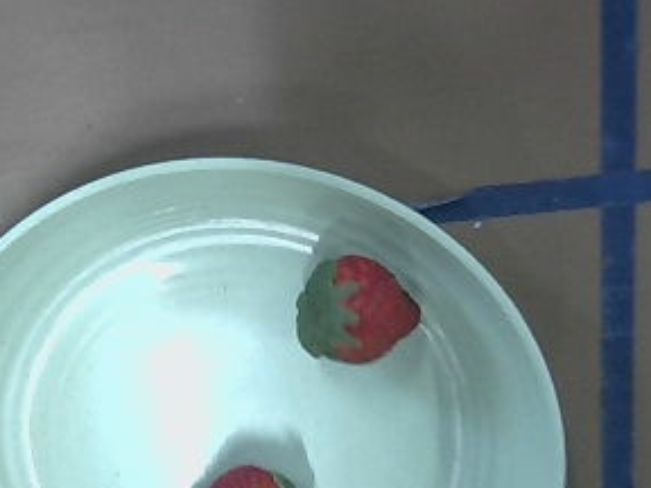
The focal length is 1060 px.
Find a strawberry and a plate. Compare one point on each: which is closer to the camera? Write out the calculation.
Strawberry: pixel (353, 306), depth ≈ 28.6 cm
Plate: pixel (114, 360), depth ≈ 32.8 cm
Comparison: 28.6 < 32.8
Answer: strawberry
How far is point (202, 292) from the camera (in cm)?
31.9
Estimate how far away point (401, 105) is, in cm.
30.1
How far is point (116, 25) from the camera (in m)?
0.298
